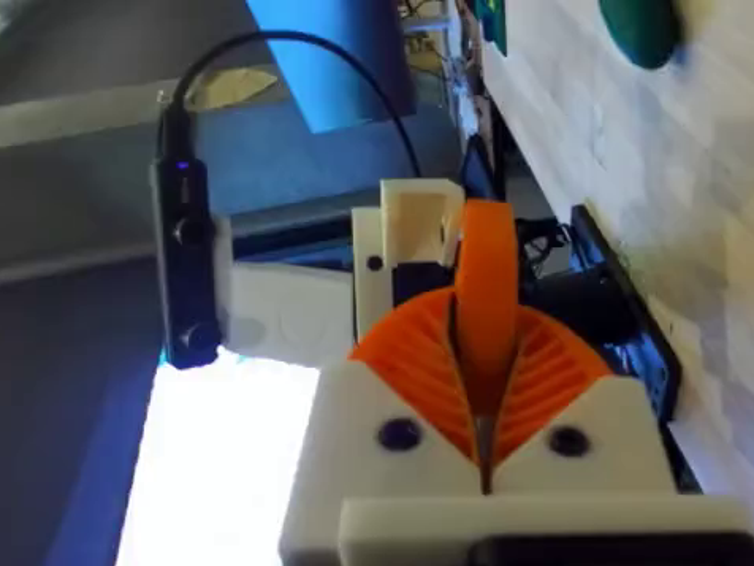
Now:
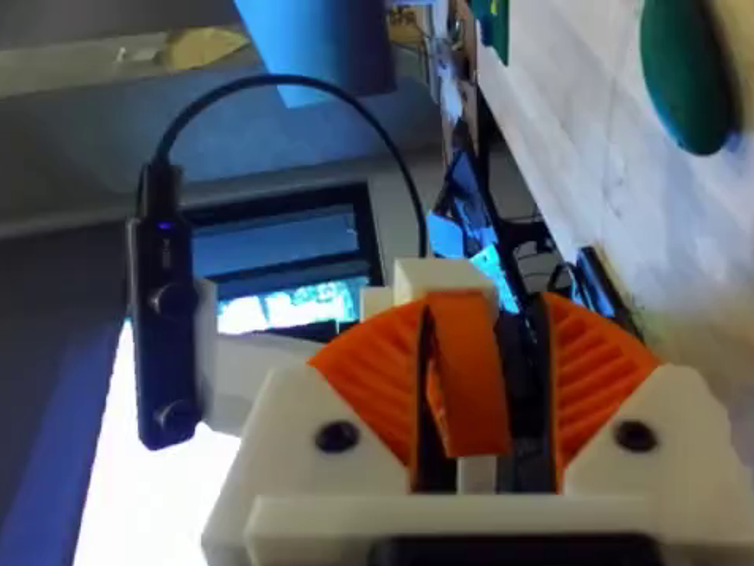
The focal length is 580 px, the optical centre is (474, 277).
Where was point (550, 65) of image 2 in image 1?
[541, 43]
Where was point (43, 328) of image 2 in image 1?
[85, 358]
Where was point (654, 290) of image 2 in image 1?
[636, 228]
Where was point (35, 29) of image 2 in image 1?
[82, 77]
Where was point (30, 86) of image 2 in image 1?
[77, 128]
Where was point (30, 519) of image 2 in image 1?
[70, 542]
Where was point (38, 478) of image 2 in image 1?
[78, 502]
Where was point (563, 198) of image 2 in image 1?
[558, 168]
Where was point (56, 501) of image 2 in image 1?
[94, 525]
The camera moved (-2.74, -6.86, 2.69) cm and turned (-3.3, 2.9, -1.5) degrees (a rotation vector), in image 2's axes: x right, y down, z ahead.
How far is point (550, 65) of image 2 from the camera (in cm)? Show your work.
In image 1: (541, 43)
Lens distortion: small
With the camera's turn undone = (541, 43) rotated by (3.3, -2.9, 1.5) degrees = (519, 6)
Disparity in y = 6 − 65 = -59 px
Pixels from centre = 6 − 277 = -271 px
Depth = (focal length × move down − pixels from centre × move ahead) ÷ disparity = (580 × (-6.86) − (-271) × 2.69) ÷ (-59) = (-3978.8 − (-728.99)) ÷ (-59) = -3249.81 ÷ (-59) = 55.1 cm
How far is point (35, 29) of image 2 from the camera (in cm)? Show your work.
In image 1: (82, 77)
Lens distortion: small
With the camera's turn undone = (82, 77) rotated by (3.3, -2.9, 1.5) degrees = (34, 19)
Disparity in y = 19 − 29 = -10 px
Pixels from centre = 19 − 277 = -258 px
Depth = (focal length × move down − pixels from centre × move ahead) ÷ disparity = (580 × (-6.86) − (-258) × 2.69) ÷ (-10) = (-3978.8 − (-694.02)) ÷ (-10) = -3284.78 ÷ (-10) = 328.5 cm
